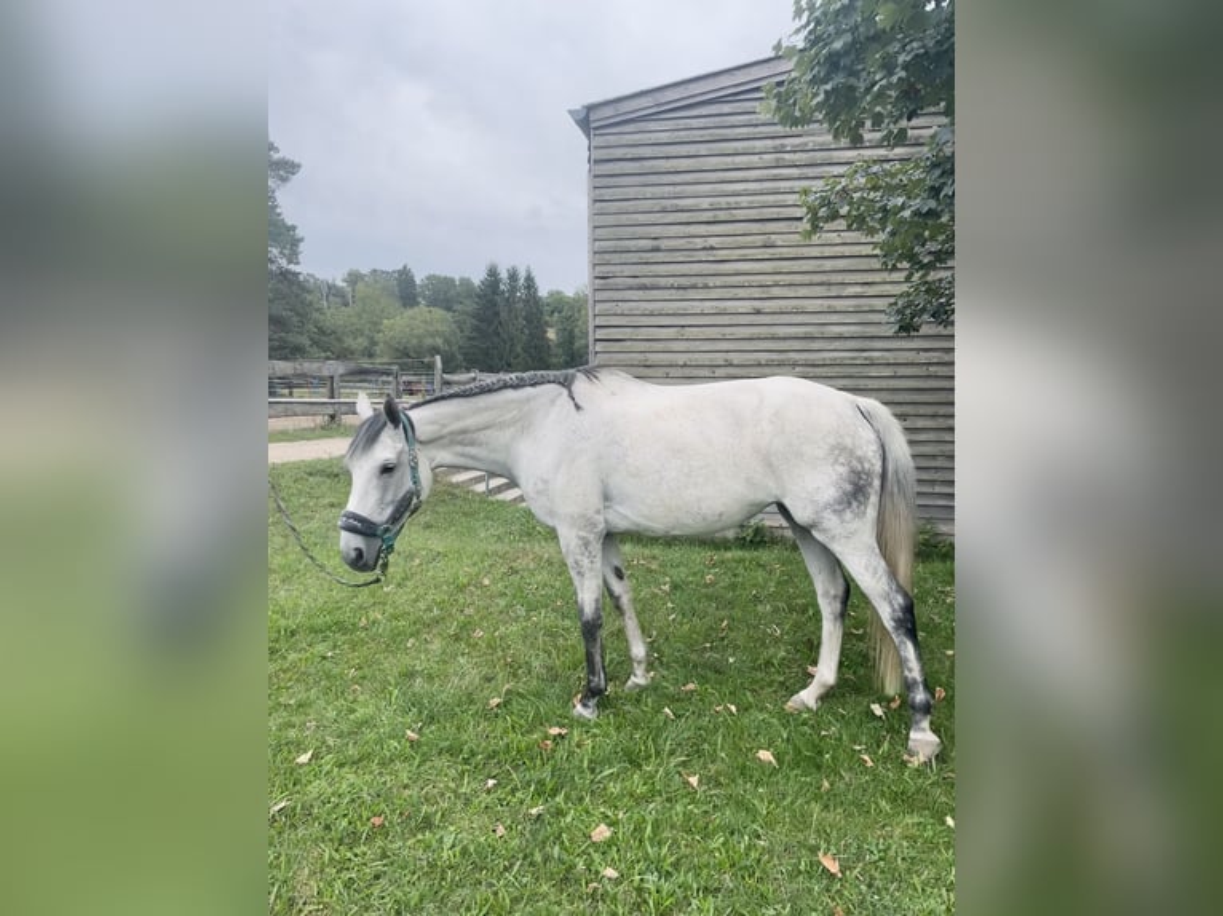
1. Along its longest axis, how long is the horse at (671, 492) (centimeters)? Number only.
240.9
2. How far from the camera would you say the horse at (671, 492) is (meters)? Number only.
3.023
